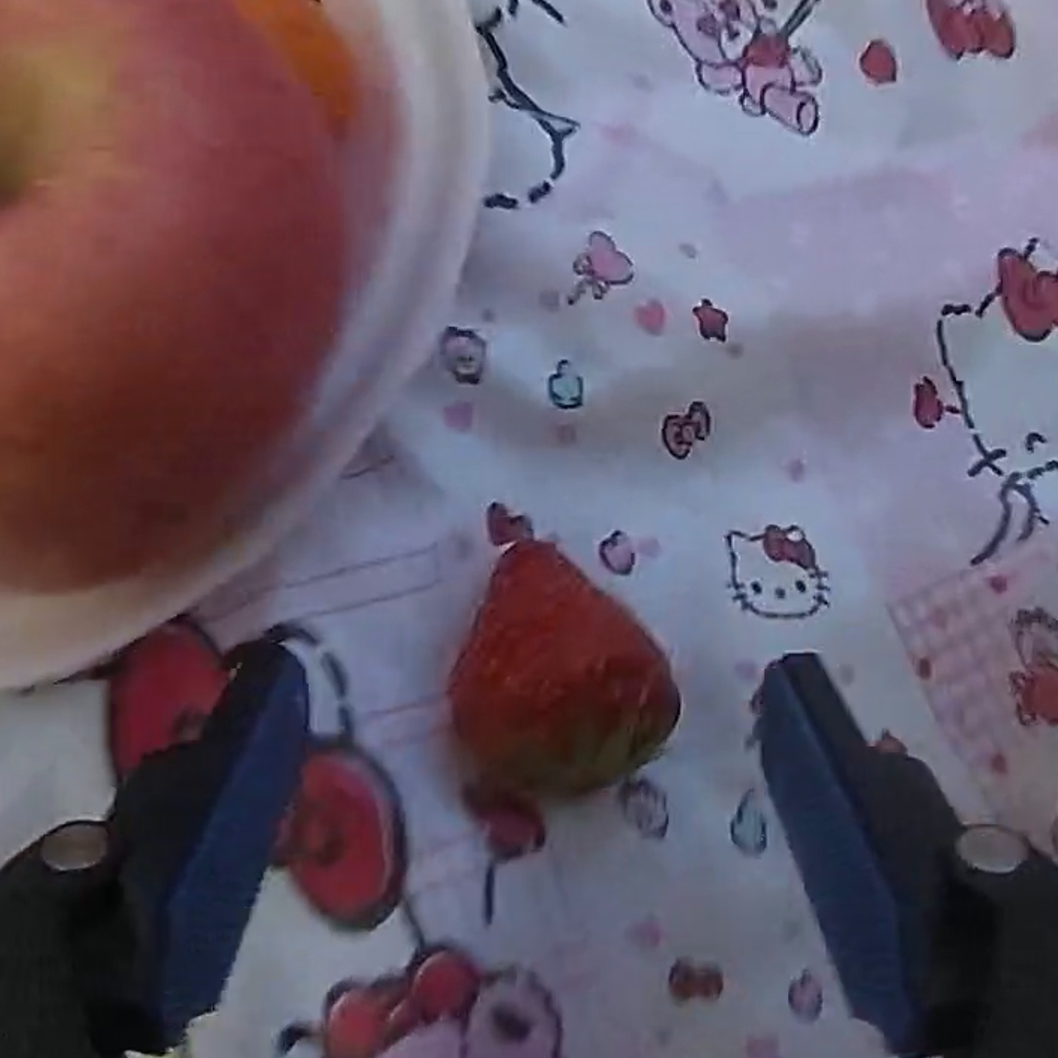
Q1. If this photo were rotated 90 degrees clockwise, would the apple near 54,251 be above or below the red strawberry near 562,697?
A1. above

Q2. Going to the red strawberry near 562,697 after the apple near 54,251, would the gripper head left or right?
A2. right

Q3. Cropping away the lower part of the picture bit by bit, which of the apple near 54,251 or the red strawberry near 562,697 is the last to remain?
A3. the apple

